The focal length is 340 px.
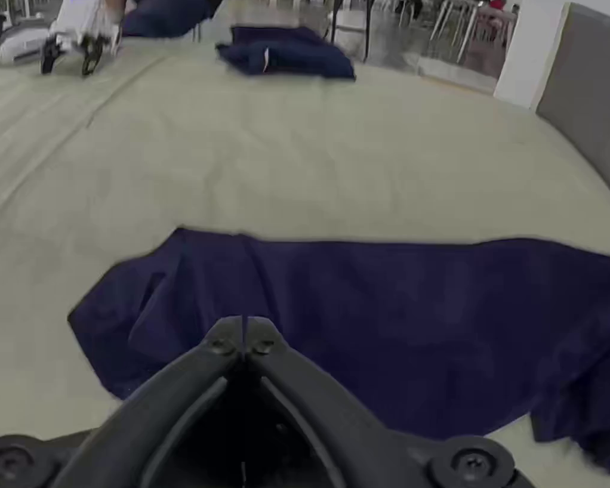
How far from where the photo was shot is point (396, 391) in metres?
0.228

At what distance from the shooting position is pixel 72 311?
224 mm

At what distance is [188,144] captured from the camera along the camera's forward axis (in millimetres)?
415

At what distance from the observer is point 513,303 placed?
0.308 m

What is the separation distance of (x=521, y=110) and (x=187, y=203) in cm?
101.2

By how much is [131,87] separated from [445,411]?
64.9 cm

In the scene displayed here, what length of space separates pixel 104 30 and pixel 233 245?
0.726 metres

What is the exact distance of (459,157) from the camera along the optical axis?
1.736ft

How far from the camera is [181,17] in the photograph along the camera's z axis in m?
0.978

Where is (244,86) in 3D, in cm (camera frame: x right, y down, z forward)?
(-10.9, -29.7, 58.6)

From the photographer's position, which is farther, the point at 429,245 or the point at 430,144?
the point at 430,144

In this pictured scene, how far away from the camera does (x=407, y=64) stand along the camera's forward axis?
2811mm

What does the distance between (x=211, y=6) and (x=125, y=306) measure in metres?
1.344

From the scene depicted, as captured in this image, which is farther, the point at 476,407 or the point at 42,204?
the point at 42,204

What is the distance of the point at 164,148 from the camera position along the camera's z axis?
398mm

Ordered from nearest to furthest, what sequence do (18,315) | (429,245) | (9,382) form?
(9,382), (18,315), (429,245)

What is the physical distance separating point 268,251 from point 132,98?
404 millimetres

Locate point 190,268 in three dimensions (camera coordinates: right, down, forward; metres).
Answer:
(-0.095, 0.022, 0.273)

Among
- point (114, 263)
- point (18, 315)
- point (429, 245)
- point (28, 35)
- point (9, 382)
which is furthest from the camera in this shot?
point (28, 35)

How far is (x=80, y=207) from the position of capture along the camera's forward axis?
0.298 metres

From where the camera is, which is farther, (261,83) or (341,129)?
(261,83)

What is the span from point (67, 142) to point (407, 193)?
0.462 meters

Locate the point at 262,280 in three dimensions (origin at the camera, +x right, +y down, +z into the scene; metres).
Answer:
(-0.034, 0.030, 0.277)
